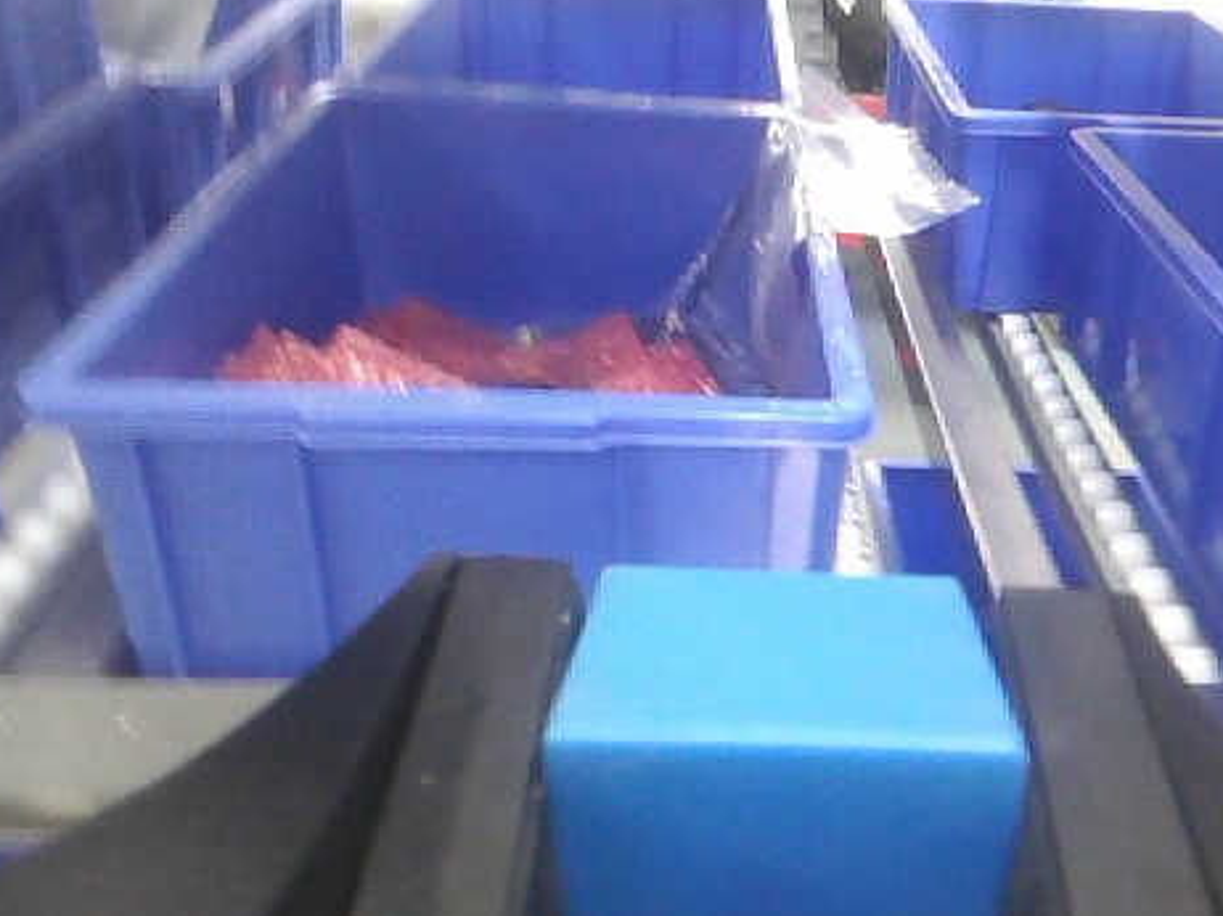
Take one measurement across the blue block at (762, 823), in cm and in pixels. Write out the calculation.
Physical size ~ 3.3 cm
Edge pixels: (554, 823), (1017, 823)
Apparent size = 1017 - 554 = 463 px
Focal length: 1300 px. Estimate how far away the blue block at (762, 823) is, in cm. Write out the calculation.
Depth = focal length * physical size / apparent size = 1300 * 3.3 / 463 = 9.3 cm
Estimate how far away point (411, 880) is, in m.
0.081
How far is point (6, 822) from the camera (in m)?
0.623
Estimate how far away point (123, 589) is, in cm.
57.6
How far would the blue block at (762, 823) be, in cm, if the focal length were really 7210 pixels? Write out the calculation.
Depth = focal length * physical size / apparent size = 7210 * 3.3 / 463 = 51.4 cm
